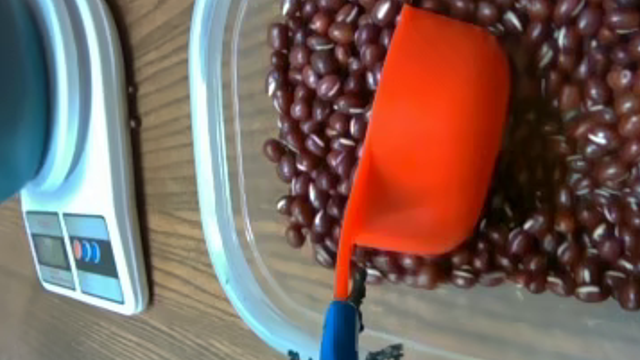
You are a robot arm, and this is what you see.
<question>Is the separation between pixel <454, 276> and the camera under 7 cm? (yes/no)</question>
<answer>No.</answer>
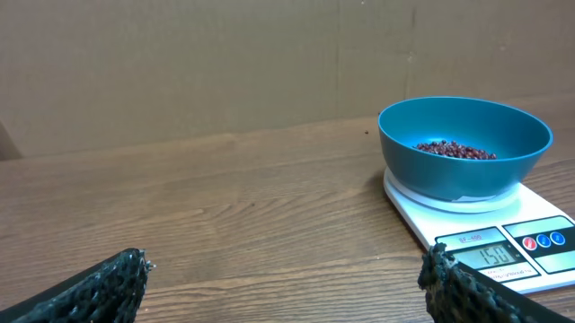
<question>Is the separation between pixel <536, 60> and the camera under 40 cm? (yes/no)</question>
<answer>No.</answer>
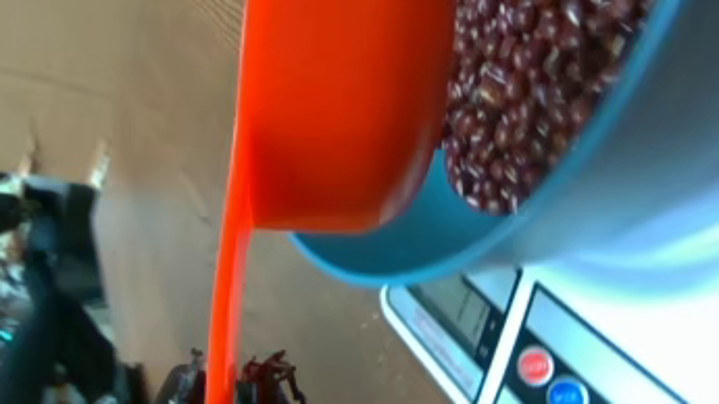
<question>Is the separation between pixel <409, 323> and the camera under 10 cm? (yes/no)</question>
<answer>No.</answer>
